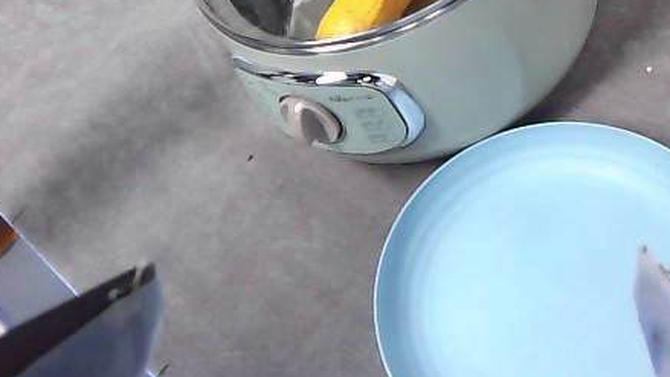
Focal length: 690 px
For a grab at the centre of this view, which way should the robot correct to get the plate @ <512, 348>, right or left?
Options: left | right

right

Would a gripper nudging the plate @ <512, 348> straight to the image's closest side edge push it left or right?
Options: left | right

right

